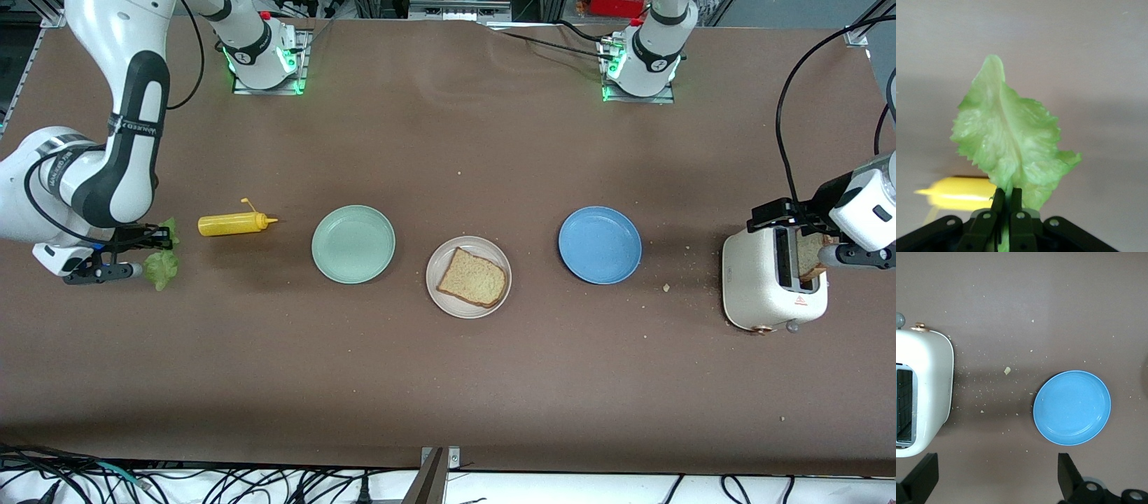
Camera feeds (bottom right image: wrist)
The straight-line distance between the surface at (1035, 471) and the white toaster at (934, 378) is 39.6 cm.
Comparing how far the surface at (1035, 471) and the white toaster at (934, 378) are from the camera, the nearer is the white toaster at (934, 378).
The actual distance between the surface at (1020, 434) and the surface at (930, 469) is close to 42.1 cm.
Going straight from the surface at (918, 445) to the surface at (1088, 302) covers 47.5 cm.
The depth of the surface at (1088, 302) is 49.2 cm.
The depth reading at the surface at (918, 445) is 34.1 cm.
